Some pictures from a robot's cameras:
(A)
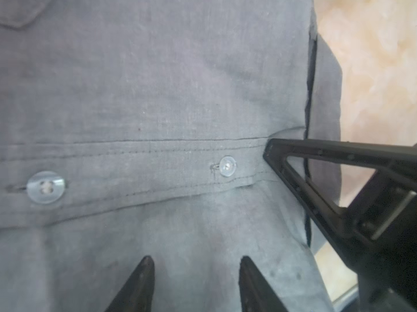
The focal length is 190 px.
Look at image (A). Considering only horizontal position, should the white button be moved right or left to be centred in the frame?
right
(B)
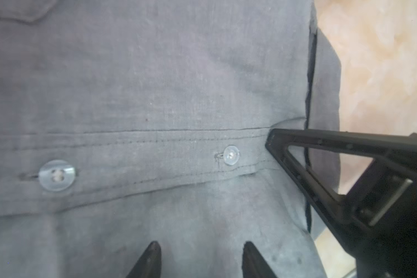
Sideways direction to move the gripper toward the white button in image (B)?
left
